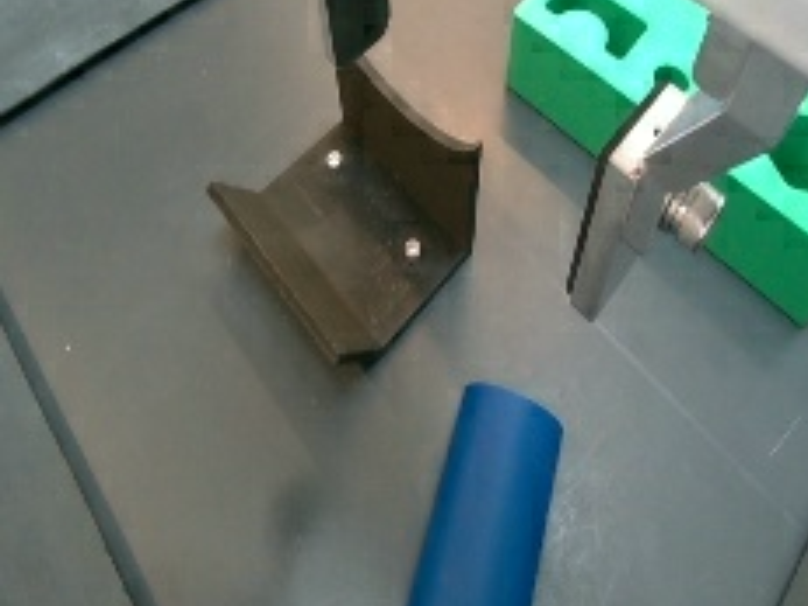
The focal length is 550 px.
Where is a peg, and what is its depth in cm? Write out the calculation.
Position in the image: (487, 530)
Edge pixels: (427, 531), (541, 552)
Apparent span = sqrt((541 - 427)**2 + (552 - 531)**2) = 116 px
Actual span ~ 5.2 cm
Distance from the camera = focal length * actual span / apparent span = 550 * 5.2 / 116 = 24.7 cm
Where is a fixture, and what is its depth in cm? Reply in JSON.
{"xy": [351, 239], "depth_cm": 33.9}
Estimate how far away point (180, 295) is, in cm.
32.9
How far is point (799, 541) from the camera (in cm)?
27.2
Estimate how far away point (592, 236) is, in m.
0.12
